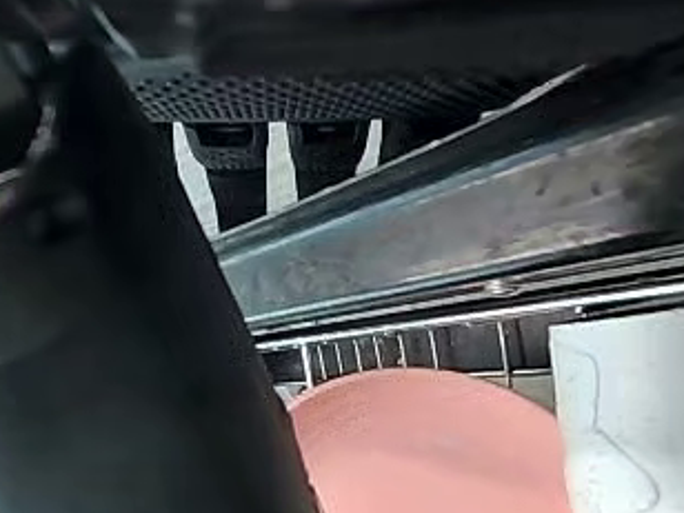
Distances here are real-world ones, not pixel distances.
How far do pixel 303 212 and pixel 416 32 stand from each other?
3.90 inches

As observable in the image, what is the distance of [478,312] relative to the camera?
18.0 centimetres

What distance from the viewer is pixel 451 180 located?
14.2 centimetres

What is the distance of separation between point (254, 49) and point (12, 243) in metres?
0.03

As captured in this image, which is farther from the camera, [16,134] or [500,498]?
[500,498]

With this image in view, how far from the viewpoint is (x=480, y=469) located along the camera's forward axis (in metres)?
0.27

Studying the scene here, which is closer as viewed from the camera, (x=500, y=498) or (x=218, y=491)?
(x=218, y=491)

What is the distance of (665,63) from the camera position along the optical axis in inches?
4.46

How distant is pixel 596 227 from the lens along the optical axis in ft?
0.39

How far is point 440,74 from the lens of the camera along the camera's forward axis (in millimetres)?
67

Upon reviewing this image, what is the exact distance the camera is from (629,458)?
0.17m

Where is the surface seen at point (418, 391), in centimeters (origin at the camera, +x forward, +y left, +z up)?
(25.8, -3.0, -5.3)

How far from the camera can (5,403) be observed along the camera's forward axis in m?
0.05

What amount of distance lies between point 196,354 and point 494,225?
3.61 inches

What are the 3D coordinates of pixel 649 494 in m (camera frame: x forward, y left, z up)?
(0.167, -0.078, -0.060)

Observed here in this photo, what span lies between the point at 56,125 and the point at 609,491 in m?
0.17

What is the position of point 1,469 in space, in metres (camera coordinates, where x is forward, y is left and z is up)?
(0.049, 0.026, -0.016)

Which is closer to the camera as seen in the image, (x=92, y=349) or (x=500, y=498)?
(x=92, y=349)

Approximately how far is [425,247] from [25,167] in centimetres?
10.6

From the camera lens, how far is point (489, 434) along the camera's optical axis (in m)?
0.26

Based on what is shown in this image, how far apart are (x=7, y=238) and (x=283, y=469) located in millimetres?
32
